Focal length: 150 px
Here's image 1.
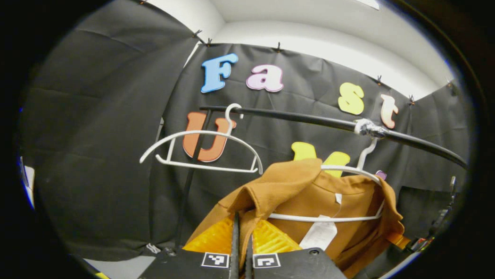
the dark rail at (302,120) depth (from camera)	9.7 inches
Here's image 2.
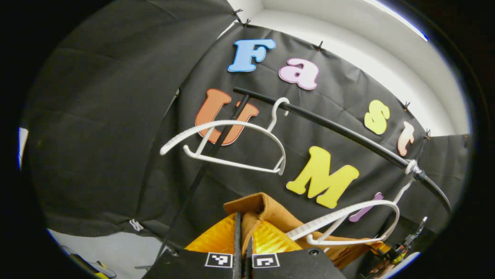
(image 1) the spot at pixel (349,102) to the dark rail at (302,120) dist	27.1 inches
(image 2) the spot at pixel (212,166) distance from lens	28.9 inches
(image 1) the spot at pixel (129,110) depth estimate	24.6 inches
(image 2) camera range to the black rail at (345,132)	8.3 inches
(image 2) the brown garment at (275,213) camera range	4.8 inches
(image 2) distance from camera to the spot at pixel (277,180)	27.2 inches
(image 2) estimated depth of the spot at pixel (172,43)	22.1 inches
